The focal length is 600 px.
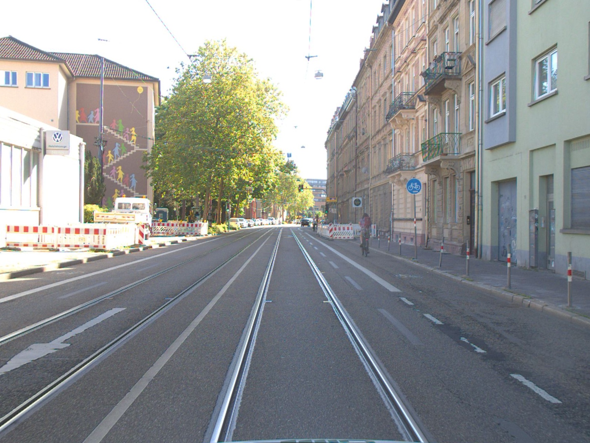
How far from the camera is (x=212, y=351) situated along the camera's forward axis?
698 cm

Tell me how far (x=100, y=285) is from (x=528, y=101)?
45.5ft

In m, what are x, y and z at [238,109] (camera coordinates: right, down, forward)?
(-5.17, -9.79, 54.41)

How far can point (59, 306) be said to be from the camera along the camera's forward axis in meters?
10.4

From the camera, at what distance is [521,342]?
26.2 ft

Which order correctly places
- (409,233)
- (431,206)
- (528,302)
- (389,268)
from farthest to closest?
(409,233)
(431,206)
(389,268)
(528,302)

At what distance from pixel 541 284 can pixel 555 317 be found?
4457mm

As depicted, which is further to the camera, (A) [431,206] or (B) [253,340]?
(A) [431,206]

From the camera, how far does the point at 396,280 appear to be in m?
15.7

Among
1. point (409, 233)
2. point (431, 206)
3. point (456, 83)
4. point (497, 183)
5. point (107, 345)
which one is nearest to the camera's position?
point (107, 345)

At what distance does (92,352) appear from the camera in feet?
22.5

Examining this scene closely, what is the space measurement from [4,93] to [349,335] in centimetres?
4980

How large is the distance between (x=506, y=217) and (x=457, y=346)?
15.1 meters

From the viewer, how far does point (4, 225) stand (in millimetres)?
26364

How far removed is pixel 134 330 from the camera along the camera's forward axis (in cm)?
821

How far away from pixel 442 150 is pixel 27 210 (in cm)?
1965

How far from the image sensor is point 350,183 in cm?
6927

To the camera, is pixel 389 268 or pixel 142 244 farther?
pixel 142 244

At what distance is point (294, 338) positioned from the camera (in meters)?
7.89

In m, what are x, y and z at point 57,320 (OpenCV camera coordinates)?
(-3.60, 1.43, 9.05)

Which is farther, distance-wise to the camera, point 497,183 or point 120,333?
point 497,183

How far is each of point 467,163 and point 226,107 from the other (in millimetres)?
32200

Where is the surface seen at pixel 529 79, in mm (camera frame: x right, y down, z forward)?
(7418, -4281, 18813)
